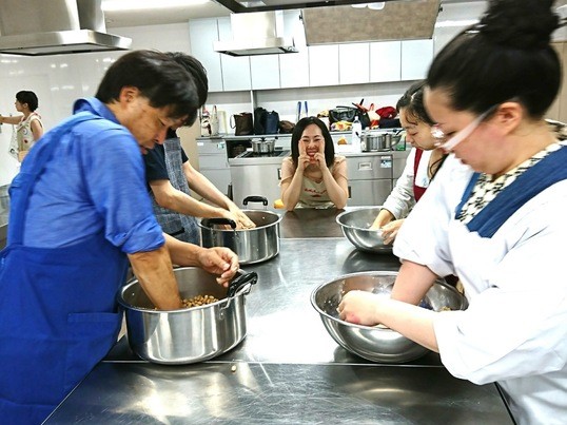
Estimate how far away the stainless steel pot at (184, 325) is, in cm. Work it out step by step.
Edge pixels: (118, 299), (246, 299)
Real size ≈ 28.9 cm
Size in pixels = 246 - 118 = 128 px
Focal length ≈ 480 px
Distance from the camera = focal length * real size / size in pixels = 480 * 28.9 / 128 = 108.4 cm
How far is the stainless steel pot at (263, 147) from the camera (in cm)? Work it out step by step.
Edge pixels: (251, 145), (275, 145)
Real size ≈ 25.4 cm
Size in pixels = 275 - 251 = 24 px
Distance from the camera = focal length * real size / size in pixels = 480 * 25.4 / 24 = 508.0 cm
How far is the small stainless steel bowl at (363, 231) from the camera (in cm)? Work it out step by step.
Edge pixels: (337, 216), (391, 251)
Real size ≈ 23.7 cm
Size in pixels = sqrt((391 - 337)^2 + (251 - 216)^2) = 64 px
Distance from the camera = focal length * real size / size in pixels = 480 * 23.7 / 64 = 177.8 cm
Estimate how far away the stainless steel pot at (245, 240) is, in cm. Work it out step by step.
Edge pixels: (201, 237), (280, 237)
Real size ≈ 28.4 cm
Size in pixels = 280 - 201 = 79 px
Distance from the camera = focal length * real size / size in pixels = 480 * 28.4 / 79 = 172.6 cm
